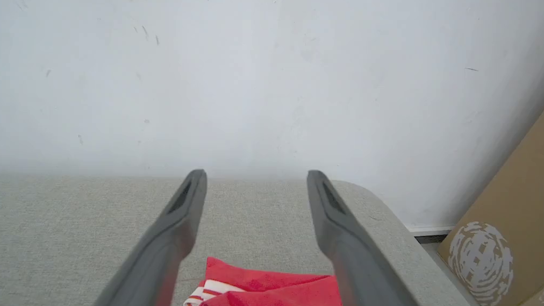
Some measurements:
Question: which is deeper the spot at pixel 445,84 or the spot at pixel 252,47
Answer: the spot at pixel 445,84

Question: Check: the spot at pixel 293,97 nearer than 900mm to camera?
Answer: yes

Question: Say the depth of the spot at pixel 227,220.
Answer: about 369mm

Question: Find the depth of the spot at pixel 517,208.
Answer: about 651mm

